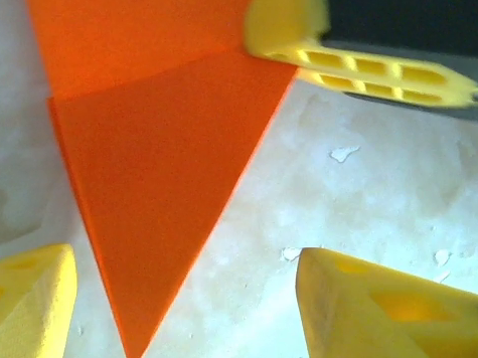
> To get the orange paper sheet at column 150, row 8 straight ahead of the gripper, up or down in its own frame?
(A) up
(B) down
(A) up
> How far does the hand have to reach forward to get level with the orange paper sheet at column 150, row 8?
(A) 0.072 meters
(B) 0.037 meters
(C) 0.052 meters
(A) 0.072 meters
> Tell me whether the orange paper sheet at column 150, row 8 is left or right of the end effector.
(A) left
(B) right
(A) left
